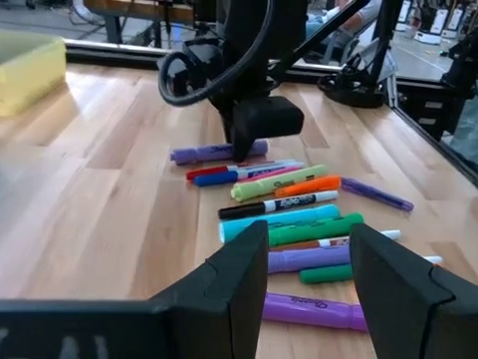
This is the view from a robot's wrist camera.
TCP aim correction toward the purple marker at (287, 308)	0.01 m left, then 0.11 m down
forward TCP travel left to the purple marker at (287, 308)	0.09 m
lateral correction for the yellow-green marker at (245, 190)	left
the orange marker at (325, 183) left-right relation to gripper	right
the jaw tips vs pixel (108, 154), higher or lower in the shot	lower
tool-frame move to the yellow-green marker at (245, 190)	0.05 m left, then 0.07 m down, then 0.22 m forward
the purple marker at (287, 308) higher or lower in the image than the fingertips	lower
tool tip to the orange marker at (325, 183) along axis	0.26 m
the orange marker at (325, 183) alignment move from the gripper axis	0.04 m right, then 0.08 m down
